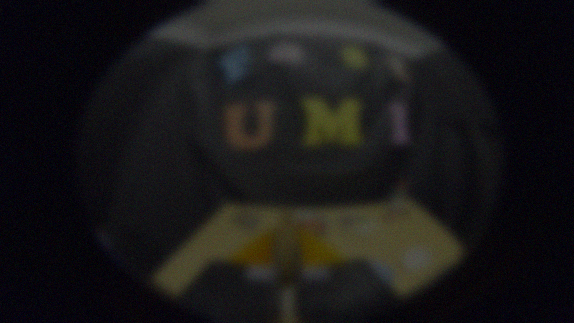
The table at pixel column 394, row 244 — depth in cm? 36.4
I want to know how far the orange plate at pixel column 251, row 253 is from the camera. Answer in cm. 8.5
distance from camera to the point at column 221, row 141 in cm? 77.3
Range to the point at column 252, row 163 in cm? 80.6
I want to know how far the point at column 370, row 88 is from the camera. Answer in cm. 69.6
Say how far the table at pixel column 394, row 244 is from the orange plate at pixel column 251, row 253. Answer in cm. 59.5
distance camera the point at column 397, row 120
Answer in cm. 71.5
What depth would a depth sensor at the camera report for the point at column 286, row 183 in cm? 83.3
